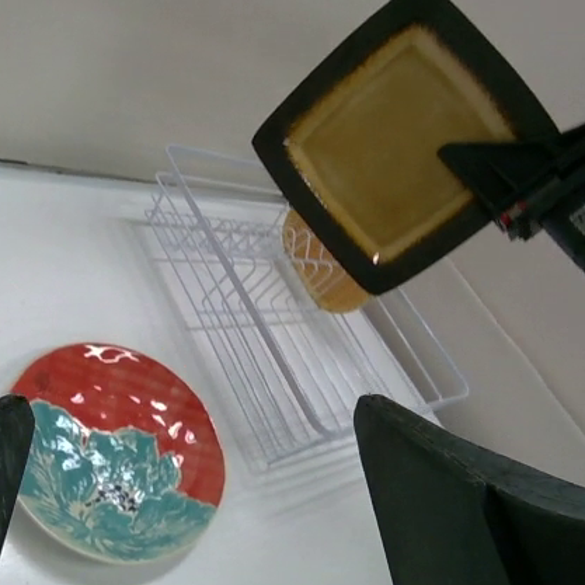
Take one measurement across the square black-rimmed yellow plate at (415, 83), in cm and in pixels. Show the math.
True size ≈ 20.0 cm
Edges: (331, 55), (479, 227)
Apparent size = √((479 - 331)² + (227 - 55)²) = 227 px
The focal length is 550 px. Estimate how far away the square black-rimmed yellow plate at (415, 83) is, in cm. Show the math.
Distance from the camera = focal length × true size / apparent size = 550 × 20.0 / 227 = 48.5 cm
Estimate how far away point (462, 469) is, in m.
0.090
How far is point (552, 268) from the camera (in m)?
0.740
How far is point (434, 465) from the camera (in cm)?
9.9
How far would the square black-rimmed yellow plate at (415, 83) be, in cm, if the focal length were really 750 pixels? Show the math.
Distance from the camera = focal length × true size / apparent size = 750 × 20.0 / 227 = 66.1 cm
